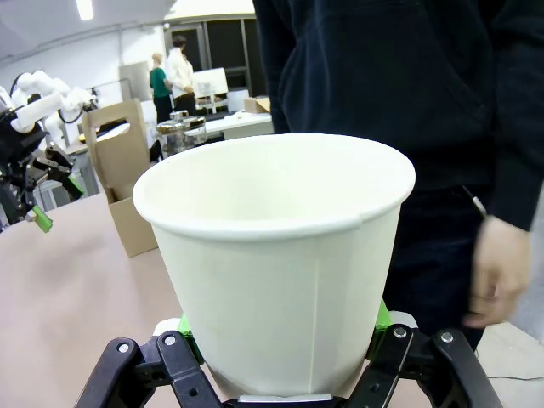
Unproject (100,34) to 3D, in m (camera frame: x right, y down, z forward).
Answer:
(-3.253, -3.359, 4.562)

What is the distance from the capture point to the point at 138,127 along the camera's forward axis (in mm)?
455

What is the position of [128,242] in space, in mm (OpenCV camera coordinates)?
(-218, 48, 437)

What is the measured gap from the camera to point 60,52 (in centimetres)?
425.9

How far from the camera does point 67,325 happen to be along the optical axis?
0.304 meters

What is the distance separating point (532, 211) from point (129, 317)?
435 millimetres

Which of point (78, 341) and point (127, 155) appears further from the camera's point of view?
point (127, 155)

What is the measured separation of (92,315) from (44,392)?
0.408ft

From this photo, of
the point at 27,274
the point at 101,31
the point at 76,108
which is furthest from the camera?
the point at 101,31

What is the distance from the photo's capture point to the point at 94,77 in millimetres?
4793

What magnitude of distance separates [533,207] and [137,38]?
649.0cm

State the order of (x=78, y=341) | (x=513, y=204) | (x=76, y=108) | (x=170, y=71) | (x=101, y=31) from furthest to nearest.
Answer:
(x=101, y=31), (x=170, y=71), (x=76, y=108), (x=78, y=341), (x=513, y=204)

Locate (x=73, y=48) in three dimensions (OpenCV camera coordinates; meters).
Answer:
(-3.722, -3.061, 4.374)

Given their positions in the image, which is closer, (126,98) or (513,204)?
(513,204)

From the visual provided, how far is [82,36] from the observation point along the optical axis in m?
4.365

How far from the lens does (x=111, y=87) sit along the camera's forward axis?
501.2 cm

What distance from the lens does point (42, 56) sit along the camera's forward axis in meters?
4.081

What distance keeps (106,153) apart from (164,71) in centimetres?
414.3

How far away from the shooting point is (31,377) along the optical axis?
224mm

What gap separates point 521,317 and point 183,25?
671.7 centimetres

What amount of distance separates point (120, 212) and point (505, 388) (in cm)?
149.8

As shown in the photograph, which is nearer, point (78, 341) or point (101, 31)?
point (78, 341)

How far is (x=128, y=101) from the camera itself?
1.462 feet
